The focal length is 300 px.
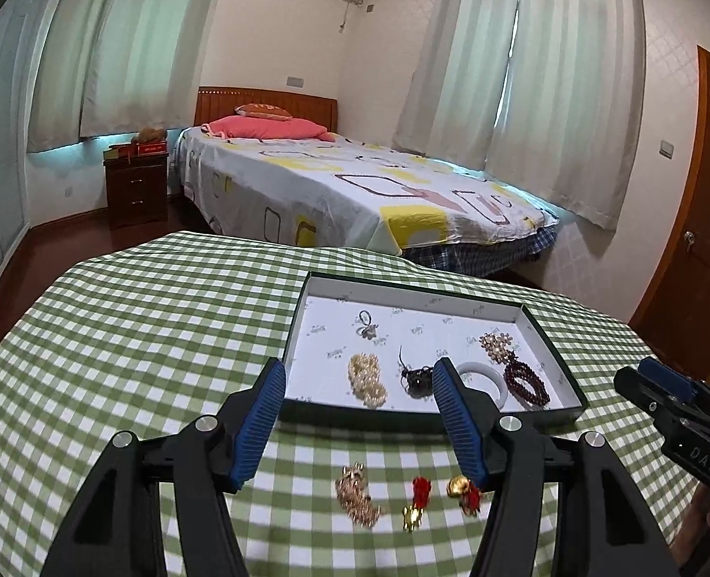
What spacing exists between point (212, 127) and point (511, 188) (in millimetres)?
2036

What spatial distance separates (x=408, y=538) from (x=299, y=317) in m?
0.26

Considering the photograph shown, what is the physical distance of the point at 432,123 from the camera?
73.86 inches

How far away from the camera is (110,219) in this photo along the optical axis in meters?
1.49

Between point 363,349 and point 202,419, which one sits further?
point 363,349

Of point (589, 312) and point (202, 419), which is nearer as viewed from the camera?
point (202, 419)

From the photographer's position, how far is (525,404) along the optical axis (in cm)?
29.0

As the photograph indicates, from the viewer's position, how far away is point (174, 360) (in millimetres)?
267

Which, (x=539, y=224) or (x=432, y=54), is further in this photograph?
(x=432, y=54)

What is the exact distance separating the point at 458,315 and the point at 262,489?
0.35 meters

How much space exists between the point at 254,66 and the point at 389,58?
115.0 cm

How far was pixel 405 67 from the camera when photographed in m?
1.99

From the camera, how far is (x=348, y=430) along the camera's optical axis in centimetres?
24.5

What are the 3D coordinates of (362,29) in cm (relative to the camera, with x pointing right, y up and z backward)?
(6.2, 249.6, -213.9)

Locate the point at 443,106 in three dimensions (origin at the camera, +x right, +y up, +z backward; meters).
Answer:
(0.601, 1.240, -1.748)

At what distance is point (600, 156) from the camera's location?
111.8cm

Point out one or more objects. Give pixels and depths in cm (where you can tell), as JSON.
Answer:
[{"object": "gold ornament", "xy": [356, 498], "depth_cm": 18.4}, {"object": "silver ring", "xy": [367, 321]}, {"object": "jewelry tray", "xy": [433, 332], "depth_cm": 38.8}, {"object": "dark red bead bracelet", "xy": [528, 390]}, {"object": "green checked tabletop", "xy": [137, 344], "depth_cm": 27.0}, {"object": "white bangle", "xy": [481, 379]}]

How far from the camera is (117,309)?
1.002 feet
